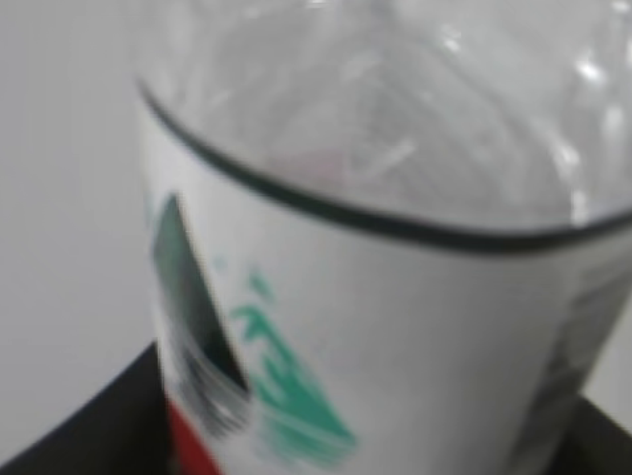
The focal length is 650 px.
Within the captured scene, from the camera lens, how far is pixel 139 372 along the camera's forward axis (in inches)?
3.96

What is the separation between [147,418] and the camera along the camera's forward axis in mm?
92

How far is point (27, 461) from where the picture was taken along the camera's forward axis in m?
0.08

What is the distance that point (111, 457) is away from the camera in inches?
3.19

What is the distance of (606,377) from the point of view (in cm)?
26.5
